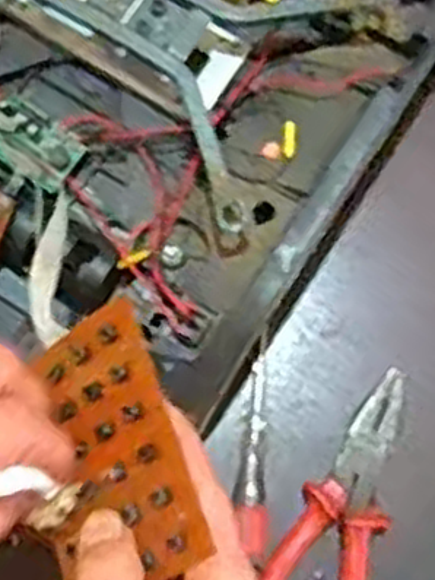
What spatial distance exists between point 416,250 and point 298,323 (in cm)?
8.3

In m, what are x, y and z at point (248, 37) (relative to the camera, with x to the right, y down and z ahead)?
(0.018, -0.142, 0.588)

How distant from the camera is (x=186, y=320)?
54.6 cm

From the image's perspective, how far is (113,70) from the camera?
596 millimetres

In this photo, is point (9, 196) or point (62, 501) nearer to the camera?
point (62, 501)

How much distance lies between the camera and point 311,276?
60.0cm

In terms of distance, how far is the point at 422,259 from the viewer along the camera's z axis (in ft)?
1.982

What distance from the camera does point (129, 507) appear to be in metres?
0.385

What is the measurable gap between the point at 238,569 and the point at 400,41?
34.1 cm

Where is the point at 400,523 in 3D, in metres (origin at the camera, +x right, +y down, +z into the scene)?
(0.101, 0.129, 0.569)

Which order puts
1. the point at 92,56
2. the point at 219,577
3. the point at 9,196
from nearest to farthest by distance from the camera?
the point at 219,577 → the point at 9,196 → the point at 92,56

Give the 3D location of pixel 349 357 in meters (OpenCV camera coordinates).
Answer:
(0.076, 0.038, 0.591)

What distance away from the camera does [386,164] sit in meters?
0.612

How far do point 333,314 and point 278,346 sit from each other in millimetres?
38

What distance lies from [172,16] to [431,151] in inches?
6.72

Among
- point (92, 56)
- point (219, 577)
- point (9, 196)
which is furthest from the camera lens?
point (92, 56)

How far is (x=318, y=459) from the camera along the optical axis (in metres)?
0.569

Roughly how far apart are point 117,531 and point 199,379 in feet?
0.568

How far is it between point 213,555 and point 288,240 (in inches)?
8.53

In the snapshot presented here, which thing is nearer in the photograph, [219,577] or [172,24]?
[219,577]

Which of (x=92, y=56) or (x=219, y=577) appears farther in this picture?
(x=92, y=56)

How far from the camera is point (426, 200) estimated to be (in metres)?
0.610

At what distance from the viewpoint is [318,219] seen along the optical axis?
1.780 feet
